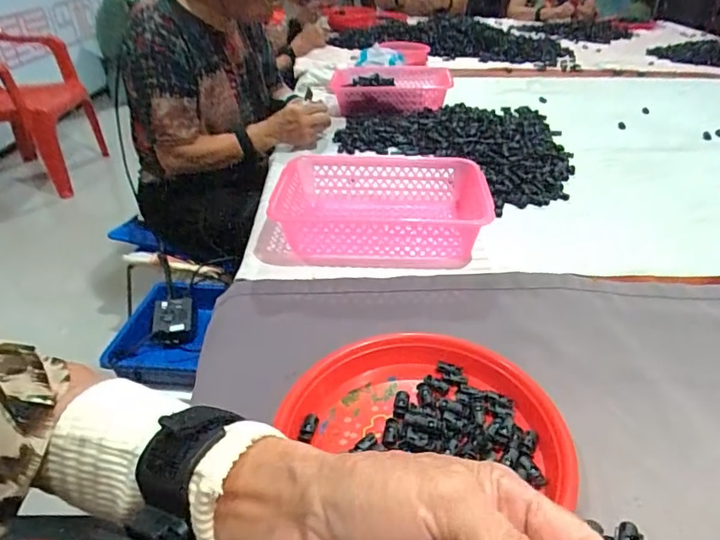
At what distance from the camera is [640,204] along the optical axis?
818 mm

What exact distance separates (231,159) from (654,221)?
791 mm

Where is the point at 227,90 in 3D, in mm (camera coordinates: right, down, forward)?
(-269, -369, 1028)

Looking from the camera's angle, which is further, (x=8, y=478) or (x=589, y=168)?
(x=589, y=168)

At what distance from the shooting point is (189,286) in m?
1.10

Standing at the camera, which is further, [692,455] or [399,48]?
[399,48]

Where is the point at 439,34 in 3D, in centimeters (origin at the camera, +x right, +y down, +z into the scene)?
(30.5, -90.3, 186.9)

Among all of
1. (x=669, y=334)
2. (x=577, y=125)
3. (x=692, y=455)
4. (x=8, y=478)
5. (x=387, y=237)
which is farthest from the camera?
(x=577, y=125)

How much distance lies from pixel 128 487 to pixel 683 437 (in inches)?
18.82

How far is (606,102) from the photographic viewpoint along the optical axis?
1250 mm

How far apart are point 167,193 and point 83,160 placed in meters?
1.58

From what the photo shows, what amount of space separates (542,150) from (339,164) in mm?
429

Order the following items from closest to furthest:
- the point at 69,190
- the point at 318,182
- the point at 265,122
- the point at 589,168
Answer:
the point at 318,182, the point at 589,168, the point at 265,122, the point at 69,190

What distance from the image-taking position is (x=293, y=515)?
190 mm

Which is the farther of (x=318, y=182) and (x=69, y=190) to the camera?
(x=69, y=190)

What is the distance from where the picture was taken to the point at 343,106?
50.82 inches

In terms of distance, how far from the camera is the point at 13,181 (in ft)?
6.79

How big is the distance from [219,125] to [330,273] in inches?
21.47

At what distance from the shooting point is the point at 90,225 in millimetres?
2126

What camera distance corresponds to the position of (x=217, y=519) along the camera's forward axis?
0.21 metres

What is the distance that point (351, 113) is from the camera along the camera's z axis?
1.28 metres

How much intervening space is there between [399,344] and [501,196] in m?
0.42

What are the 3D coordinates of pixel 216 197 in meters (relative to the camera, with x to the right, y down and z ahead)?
(-0.302, -0.155, 1.066)
